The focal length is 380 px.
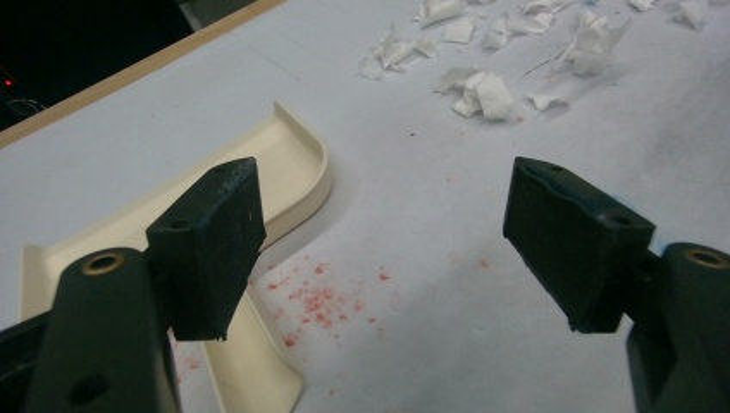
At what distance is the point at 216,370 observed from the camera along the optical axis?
161 mm

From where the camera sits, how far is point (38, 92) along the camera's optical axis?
4.687 feet

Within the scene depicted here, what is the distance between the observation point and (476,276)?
0.165m

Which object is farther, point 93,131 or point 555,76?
point 93,131

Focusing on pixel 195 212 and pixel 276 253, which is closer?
pixel 195 212

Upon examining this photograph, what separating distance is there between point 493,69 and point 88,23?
1.650 m

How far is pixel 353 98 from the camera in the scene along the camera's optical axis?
267 millimetres

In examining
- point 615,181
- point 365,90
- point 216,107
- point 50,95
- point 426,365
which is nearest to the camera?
point 426,365

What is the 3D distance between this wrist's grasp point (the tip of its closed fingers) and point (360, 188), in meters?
0.105

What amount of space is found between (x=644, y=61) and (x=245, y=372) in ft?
0.931

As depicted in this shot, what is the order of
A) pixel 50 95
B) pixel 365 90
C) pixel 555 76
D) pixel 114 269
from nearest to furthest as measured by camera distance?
pixel 114 269
pixel 555 76
pixel 365 90
pixel 50 95

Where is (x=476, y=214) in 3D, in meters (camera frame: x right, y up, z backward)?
(0.055, -0.004, -0.185)

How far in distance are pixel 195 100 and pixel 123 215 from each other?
0.123 m

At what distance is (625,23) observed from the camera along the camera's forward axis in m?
0.253

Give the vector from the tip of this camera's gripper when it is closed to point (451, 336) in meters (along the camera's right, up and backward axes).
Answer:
(0.030, -0.057, -0.044)

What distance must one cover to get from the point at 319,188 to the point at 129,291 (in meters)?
0.138

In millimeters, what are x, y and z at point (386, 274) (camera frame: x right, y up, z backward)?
(10, -32, -175)

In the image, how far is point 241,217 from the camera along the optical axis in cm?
9.4

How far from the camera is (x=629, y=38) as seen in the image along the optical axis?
0.802 feet

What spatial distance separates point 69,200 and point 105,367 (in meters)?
0.274

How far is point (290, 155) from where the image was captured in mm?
242

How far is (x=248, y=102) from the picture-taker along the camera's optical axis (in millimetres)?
295

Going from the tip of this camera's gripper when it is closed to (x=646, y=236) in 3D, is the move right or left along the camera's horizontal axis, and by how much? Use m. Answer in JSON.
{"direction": "right", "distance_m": 0.051}

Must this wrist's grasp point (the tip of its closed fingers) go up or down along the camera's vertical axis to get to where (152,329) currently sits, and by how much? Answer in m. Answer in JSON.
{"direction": "down", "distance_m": 0.024}

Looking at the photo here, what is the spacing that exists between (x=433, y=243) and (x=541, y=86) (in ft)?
0.436

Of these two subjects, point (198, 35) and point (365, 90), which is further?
point (198, 35)

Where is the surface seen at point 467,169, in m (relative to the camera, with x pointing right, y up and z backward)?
(0.056, 0.020, -0.204)
